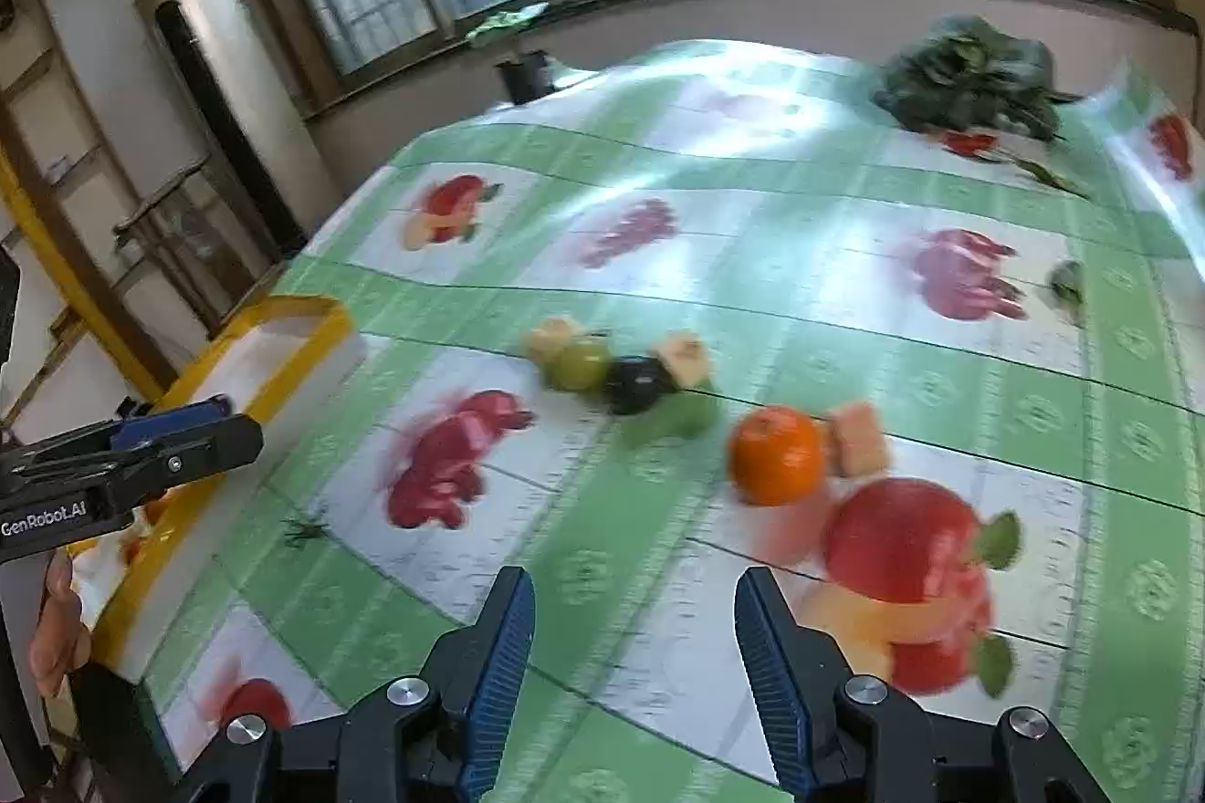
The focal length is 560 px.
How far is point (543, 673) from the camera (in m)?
0.18
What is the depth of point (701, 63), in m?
0.49
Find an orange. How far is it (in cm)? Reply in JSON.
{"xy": [775, 453], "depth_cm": 18.6}
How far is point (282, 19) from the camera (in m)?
1.36
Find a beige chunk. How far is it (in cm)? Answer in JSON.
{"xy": [684, 355], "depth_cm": 23.6}
